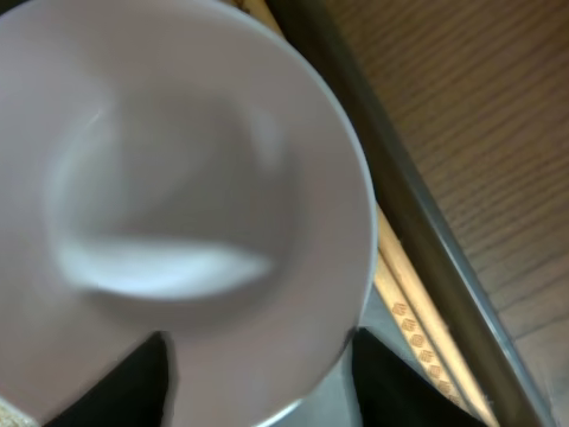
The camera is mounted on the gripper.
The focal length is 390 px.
**Question:** From where the camera is, is the surface at 255,94 the more distant one compared to the surface at 528,326? (yes/no)
**Answer:** no

**Question:** depth from camera for the surface at 547,21
(in cm)
**Answer:** Close to 13.5cm.

**Question:** Check if the surface at 148,21 is closer to camera than the surface at 83,164. (yes/no)
**Answer:** yes

**Question:** Depth of the surface at 477,21 from the viewer in cm?
**Answer:** Roughly 13.4cm from the viewpoint.

**Question:** How far away from the viewer does the surface at 269,394 sit in cm?
**Answer:** Approximately 10.8cm.

**Question:** How far is the surface at 148,21 to the surface at 477,21 in cm?
**Answer:** Looks like 10.7cm.

